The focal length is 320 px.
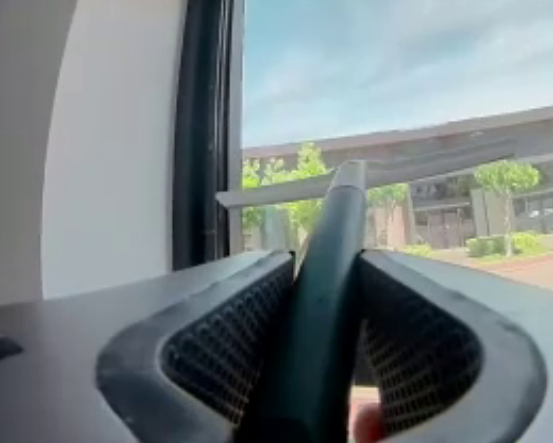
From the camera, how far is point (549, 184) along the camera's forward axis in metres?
0.462

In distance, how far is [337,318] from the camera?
0.108 metres

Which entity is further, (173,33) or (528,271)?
(173,33)

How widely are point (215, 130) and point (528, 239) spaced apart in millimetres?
617

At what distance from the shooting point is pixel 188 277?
0.097 m

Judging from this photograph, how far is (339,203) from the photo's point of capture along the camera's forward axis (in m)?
0.137

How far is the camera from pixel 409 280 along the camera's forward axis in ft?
0.292

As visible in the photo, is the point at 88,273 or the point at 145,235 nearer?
the point at 88,273

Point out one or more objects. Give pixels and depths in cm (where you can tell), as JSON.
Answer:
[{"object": "handle", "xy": [311, 341], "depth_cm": 10.2}, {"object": "blade", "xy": [388, 179]}]

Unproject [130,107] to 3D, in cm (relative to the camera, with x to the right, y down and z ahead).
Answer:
(-25.6, -17.8, 51.8)

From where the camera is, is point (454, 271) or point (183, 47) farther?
point (183, 47)

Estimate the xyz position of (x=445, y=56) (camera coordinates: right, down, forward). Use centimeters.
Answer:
(32.8, -29.9, 50.7)

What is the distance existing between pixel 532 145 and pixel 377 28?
39.0cm

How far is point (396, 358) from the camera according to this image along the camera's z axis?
0.095m

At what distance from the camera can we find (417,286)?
0.084 m

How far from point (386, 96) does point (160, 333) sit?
0.607 meters

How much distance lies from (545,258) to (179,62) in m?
0.805

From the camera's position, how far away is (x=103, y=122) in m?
0.472
